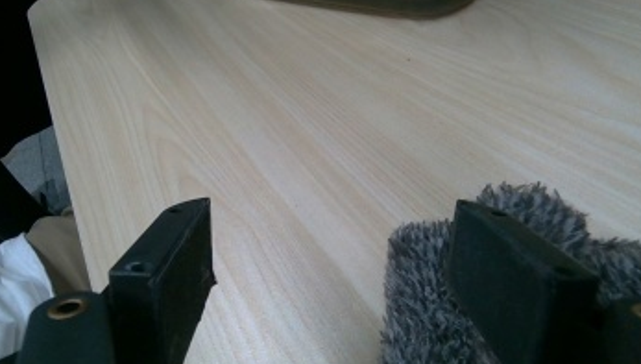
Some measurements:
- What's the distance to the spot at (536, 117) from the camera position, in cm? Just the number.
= 17.8
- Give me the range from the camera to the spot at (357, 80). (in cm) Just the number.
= 22.5
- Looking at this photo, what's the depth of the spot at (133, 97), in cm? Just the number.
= 28.7
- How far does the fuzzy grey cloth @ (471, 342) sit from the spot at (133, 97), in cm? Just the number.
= 27.1
